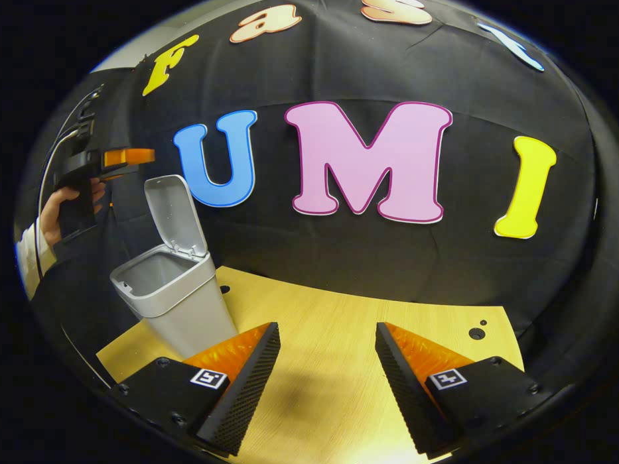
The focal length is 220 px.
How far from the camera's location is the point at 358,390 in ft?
1.04

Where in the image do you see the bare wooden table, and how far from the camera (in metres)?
[334,325], 0.525 metres

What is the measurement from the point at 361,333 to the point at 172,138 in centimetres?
90.9

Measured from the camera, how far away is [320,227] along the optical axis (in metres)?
0.54

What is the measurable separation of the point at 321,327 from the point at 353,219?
0.34 m

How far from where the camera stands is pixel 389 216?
44.9cm

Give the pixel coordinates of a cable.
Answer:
(40, 194)

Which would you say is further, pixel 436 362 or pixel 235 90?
pixel 235 90

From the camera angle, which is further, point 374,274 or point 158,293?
point 374,274

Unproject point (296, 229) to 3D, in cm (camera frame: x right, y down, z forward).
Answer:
(-3.4, -0.7, 56.9)

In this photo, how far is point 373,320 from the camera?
20.88 inches

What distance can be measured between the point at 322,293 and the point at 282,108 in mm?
622

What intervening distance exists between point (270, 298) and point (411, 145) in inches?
24.79

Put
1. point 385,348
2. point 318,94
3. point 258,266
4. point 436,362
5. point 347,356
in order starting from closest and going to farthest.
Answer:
point 436,362 → point 385,348 → point 318,94 → point 347,356 → point 258,266

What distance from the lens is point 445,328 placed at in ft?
1.45

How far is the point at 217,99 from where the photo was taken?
0.46 meters

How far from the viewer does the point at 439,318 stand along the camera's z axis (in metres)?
0.49

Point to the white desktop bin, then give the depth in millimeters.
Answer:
(178,299), 309 millimeters

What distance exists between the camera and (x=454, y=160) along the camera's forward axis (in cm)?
33.2

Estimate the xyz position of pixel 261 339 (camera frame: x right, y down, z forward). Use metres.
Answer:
(-0.031, 0.076, 0.116)
